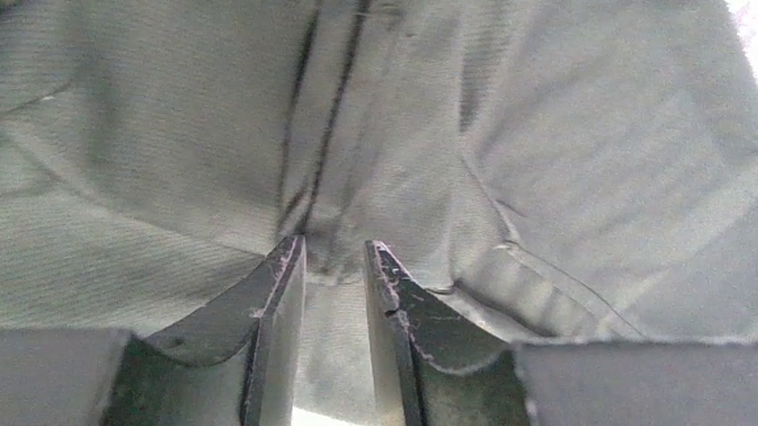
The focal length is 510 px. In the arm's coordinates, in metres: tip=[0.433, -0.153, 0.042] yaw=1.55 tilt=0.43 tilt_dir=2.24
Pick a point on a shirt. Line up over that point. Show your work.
Shirt: pixel (509, 67)
Where the gripper would land: (308, 206)
Gap right in the picture ≈ 0.067 m
Gap up in the picture ≈ 0.041 m
Picture right, in the arm's axes = (cos(yaw), sin(yaw)) = (cos(1.55), sin(1.55)) = (0.021, 1.000)
Picture up, in the arm's axes = (-sin(yaw), cos(yaw)) = (-1.000, 0.021)
Move = gap right × picture right + gap up × picture up = 0.067 × (0.021, 1.000) + 0.041 × (-1.000, 0.021) = (-0.040, 0.068) m
Target = tip + move = (0.433, -0.153) + (-0.040, 0.068) = (0.393, -0.085) m
Length of the move = √((-0.040)² + 0.068²) = 0.079 m
Lined up before the move (within 0.02 m)? 0.079 ≥ 0.02, so no
